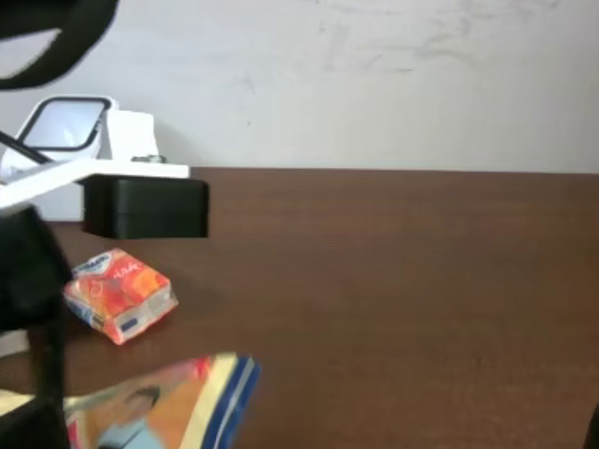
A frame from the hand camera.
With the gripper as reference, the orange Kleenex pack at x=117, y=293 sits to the left.
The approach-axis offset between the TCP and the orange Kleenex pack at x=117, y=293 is 24.6 cm.
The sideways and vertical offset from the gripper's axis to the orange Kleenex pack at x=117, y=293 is 14.4 cm to the left and 12.2 cm down.
